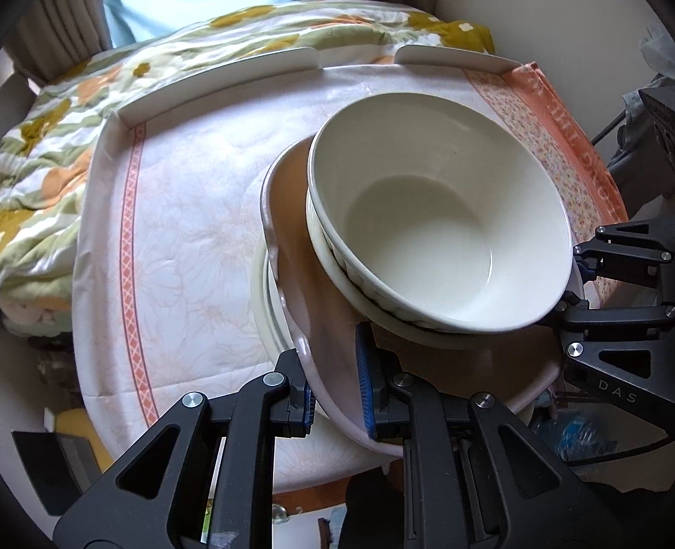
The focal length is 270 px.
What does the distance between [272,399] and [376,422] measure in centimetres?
3.2

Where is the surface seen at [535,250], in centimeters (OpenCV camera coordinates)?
(9.4, -1.0, 10.2)

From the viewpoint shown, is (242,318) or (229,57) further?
(229,57)

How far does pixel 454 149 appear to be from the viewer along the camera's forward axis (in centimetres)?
12.5

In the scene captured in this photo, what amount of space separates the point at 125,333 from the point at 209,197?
141 millimetres

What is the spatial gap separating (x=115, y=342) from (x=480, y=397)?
0.255 metres

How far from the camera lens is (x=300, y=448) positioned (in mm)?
159

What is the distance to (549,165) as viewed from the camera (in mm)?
266

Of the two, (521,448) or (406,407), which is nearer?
(521,448)

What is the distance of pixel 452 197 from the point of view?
13.9cm

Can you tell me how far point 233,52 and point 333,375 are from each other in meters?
0.873

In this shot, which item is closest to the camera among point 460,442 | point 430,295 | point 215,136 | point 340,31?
point 460,442

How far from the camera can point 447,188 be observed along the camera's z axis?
0.459ft

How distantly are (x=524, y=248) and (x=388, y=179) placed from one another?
8.1 cm

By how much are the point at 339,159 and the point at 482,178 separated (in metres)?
0.081

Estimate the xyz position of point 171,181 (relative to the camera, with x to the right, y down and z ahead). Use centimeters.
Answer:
(-16.1, -8.8, 21.3)

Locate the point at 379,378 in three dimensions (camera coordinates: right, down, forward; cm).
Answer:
(1.3, 3.3, 8.0)

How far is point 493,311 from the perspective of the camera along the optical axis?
0.106 m

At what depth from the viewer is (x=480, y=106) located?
0.934ft

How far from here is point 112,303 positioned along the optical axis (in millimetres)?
175

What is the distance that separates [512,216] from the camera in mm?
118

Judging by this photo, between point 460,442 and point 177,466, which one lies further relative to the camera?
point 460,442

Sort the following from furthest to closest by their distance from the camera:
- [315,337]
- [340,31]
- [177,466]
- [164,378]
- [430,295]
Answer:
[340,31]
[164,378]
[430,295]
[315,337]
[177,466]
